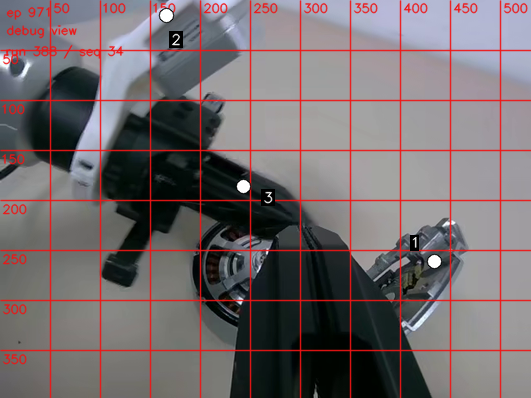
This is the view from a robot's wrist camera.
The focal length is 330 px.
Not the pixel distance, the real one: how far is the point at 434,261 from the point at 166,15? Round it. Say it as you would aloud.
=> Fifteen centimetres.
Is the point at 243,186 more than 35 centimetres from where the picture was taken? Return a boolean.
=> False
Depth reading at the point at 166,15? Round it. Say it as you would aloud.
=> Eleven centimetres.
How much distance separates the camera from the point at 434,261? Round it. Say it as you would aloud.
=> Fourteen centimetres.
